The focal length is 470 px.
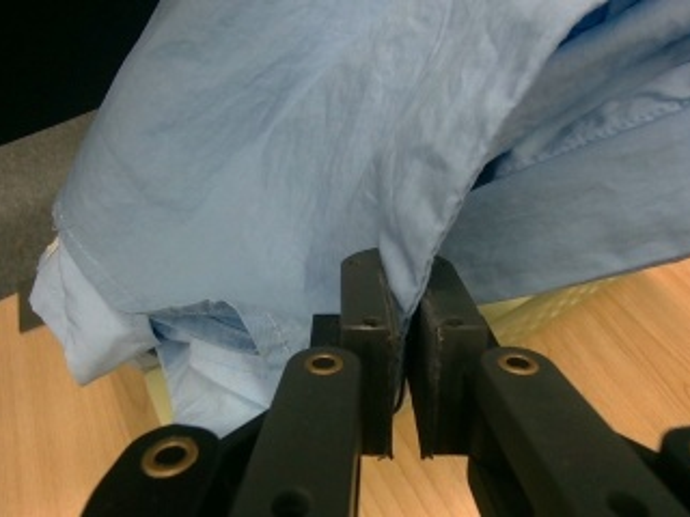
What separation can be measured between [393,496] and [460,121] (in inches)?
8.90

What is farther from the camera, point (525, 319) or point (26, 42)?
point (26, 42)

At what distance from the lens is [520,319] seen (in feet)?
0.800

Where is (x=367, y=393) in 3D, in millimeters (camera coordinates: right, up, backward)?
(4, -22, -76)

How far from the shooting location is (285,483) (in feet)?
0.159

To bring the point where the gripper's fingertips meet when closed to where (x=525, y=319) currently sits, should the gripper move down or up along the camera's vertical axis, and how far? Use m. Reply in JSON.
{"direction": "down", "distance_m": 0.027}

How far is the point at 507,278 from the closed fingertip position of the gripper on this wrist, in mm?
29

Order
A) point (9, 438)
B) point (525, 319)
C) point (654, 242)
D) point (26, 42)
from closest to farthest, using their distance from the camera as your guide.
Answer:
point (654, 242) → point (525, 319) → point (9, 438) → point (26, 42)

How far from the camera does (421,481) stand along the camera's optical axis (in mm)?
253

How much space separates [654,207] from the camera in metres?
0.094

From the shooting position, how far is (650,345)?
276 mm

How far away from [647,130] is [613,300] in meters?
0.230

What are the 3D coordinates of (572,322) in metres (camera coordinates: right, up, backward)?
(0.142, -0.040, -0.289)

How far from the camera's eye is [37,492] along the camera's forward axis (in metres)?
0.274

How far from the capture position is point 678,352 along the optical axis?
10.72 inches

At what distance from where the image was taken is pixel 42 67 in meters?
1.004

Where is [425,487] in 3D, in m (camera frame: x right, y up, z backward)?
(0.044, -0.124, -0.251)

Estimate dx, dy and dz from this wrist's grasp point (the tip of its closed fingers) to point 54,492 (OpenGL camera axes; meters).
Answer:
(-0.179, -0.130, -0.161)

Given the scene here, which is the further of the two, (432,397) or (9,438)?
(9,438)

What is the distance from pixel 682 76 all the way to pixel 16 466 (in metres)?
0.367

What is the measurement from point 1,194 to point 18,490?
4.393 feet

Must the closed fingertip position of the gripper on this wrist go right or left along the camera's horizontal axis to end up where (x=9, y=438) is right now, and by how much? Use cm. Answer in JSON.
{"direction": "left", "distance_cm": 22.0}

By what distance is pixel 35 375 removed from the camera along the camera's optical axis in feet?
1.033

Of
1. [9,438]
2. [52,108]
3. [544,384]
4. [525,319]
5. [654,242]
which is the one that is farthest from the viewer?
[52,108]
